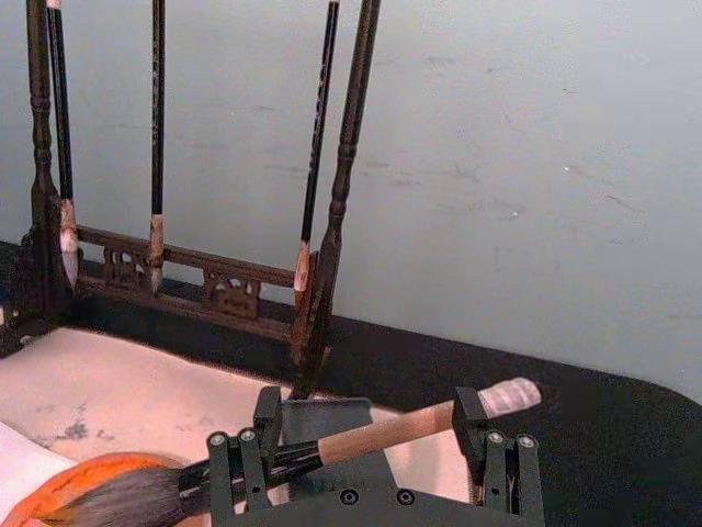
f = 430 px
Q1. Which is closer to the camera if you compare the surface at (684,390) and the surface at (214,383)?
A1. surface at (214,383)

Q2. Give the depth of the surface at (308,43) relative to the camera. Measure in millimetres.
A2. 433

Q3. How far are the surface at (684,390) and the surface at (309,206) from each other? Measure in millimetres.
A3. 460

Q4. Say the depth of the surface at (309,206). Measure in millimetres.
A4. 303

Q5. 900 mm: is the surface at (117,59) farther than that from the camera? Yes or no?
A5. No.

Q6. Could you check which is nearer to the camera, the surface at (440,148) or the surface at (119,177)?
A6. surface at (440,148)

